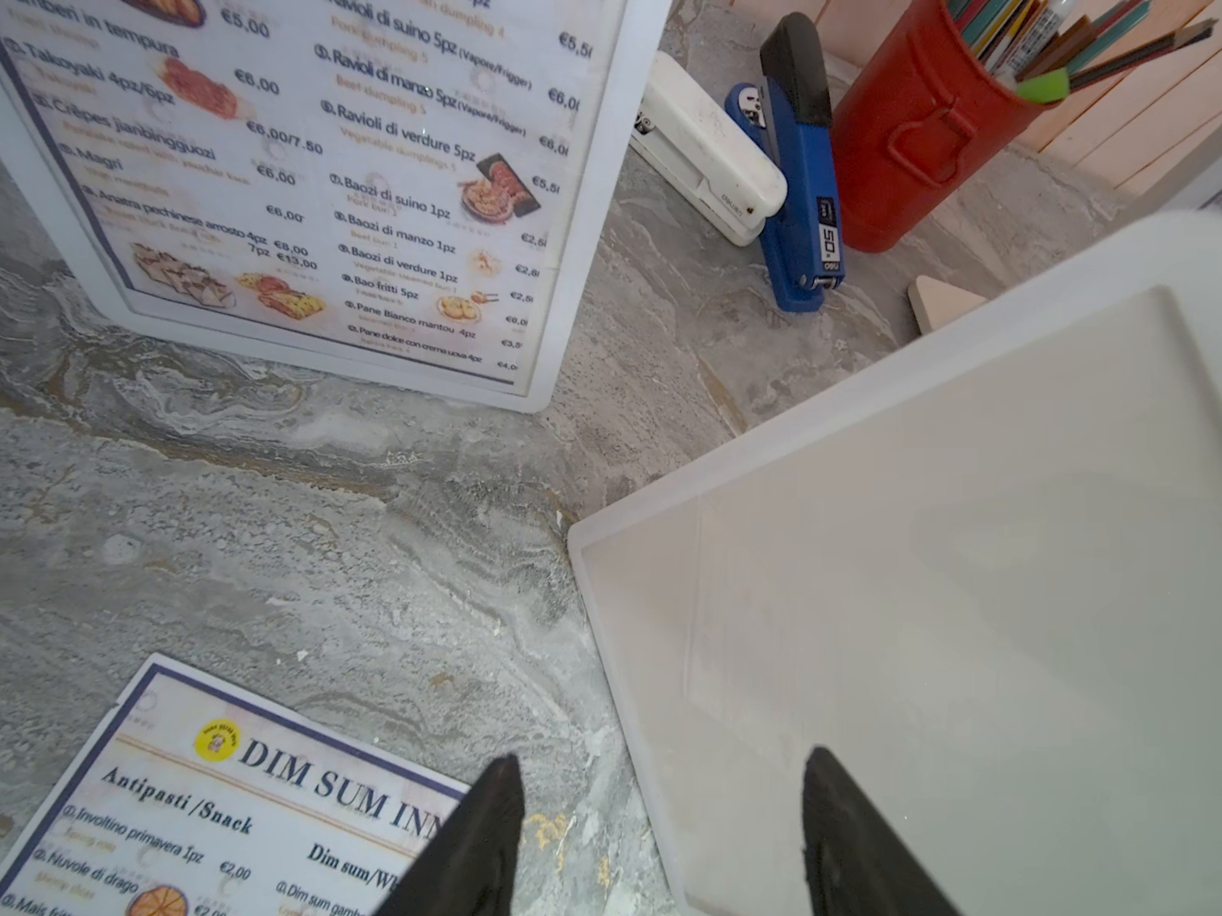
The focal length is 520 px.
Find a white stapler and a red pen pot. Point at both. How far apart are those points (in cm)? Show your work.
White stapler: pixel (692, 141), depth ≈ 28.5 cm
Red pen pot: pixel (926, 114), depth ≈ 27.5 cm
Offset across the image ≈ 12.2 cm
Depth offset = 28.5 − 27.5 = 1.0 cm
Straight-line distance = √(offset across the image² + depth offset²) = √(12.2² + 1.0²) = 12.2 cm
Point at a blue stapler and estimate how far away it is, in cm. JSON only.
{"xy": [780, 111], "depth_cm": 30.5}
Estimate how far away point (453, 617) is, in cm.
22.0
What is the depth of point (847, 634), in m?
0.137
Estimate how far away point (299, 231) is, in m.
0.169
